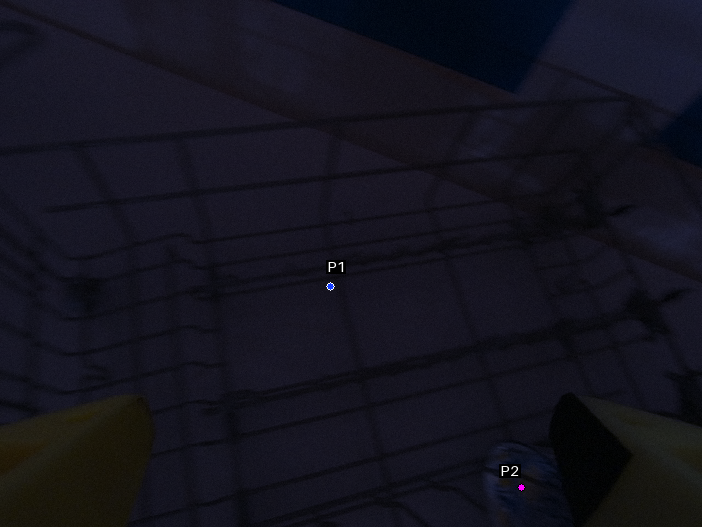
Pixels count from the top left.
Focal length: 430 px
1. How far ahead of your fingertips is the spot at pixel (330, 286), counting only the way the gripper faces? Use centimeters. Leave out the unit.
29.0
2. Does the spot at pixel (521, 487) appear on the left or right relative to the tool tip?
right
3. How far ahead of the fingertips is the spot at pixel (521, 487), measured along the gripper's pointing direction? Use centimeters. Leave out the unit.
14.8
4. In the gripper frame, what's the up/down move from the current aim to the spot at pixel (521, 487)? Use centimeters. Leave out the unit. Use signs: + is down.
+22.9
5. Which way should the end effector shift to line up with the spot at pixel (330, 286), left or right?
left
